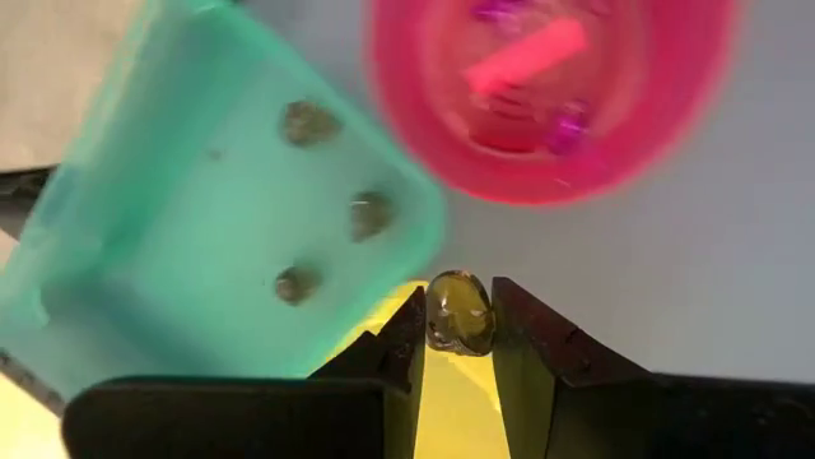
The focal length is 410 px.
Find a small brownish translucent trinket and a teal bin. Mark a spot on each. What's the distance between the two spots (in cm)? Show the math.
Small brownish translucent trinket: at (312, 126), depth ≈ 19.4 cm
Teal bin: at (196, 199), depth ≈ 22.5 cm
Offset in the image plane ≈ 7.8 cm
Depth offset = 22.5 - 19.4 = 3.1 cm
Total distance = √(offset in the image plane² + depth offset²) = √(7.8² + 3.1²) = 8.4 cm
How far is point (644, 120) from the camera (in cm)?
17.2
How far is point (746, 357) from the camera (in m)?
0.19
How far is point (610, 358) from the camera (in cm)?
6.7
